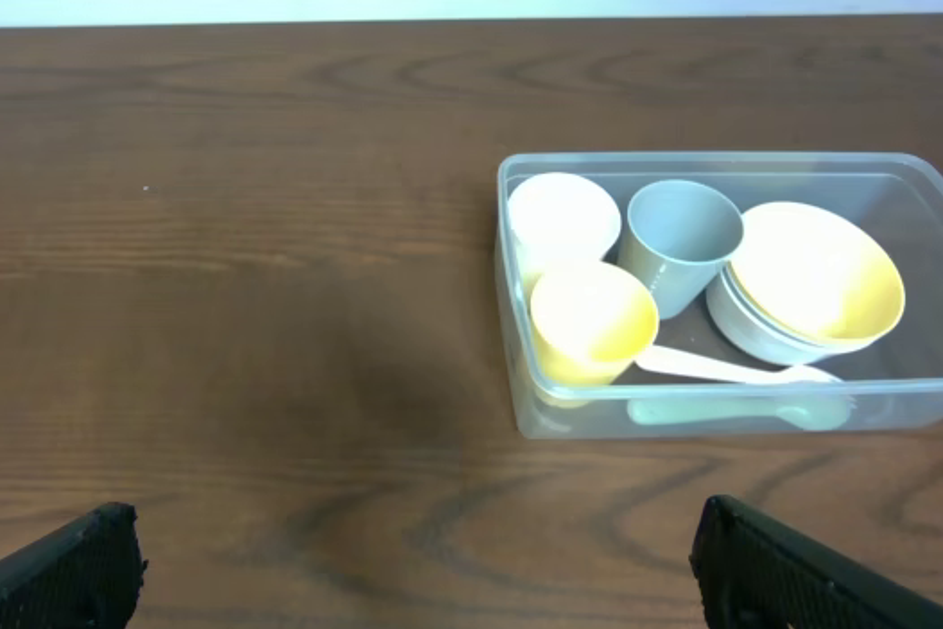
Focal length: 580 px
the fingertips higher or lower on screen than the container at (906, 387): Lower.
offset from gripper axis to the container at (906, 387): 295 millimeters right; 112 millimeters down.
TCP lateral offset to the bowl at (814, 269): 299 millimeters right.
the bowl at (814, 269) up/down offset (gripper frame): 78 millimeters down.
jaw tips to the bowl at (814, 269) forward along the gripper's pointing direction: 327 millimeters.
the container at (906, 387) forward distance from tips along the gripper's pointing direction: 219 millimeters.
